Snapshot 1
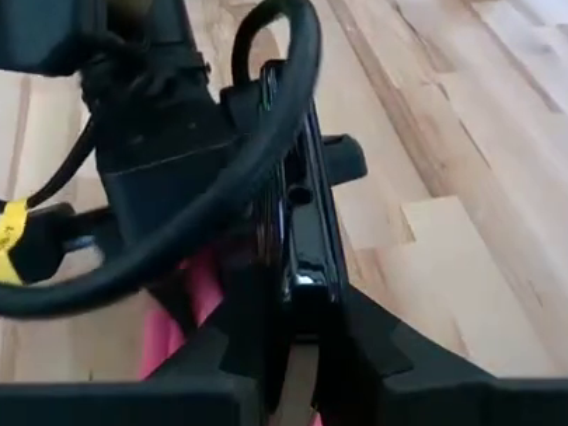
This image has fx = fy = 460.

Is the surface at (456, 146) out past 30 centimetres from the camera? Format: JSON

{"result": true}

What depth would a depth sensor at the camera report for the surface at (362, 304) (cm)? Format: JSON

{"result_cm": 8.3}

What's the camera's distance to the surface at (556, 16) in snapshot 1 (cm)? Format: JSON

{"result_cm": 49.9}

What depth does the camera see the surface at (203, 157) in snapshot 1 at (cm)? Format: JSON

{"result_cm": 16.5}

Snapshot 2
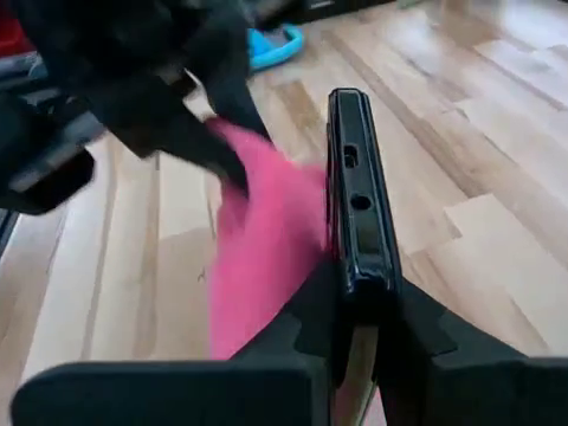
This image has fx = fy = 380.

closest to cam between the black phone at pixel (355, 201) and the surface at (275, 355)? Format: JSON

{"result": "surface at (275, 355)"}

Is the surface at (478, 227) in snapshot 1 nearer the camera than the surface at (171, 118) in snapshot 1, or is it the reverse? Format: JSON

{"result": "surface at (171, 118) in snapshot 1"}

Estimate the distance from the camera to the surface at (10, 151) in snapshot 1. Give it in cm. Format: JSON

{"result_cm": 33.5}

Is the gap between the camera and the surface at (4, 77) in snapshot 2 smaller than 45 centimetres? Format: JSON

{"result": false}

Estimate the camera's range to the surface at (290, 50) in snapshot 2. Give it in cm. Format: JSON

{"result_cm": 53.8}

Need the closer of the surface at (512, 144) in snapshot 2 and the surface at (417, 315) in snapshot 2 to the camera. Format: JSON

{"result": "surface at (417, 315) in snapshot 2"}

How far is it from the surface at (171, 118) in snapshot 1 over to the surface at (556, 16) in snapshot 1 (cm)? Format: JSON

{"result_cm": 48.9}

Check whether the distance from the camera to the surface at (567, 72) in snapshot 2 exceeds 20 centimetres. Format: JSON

{"result": true}

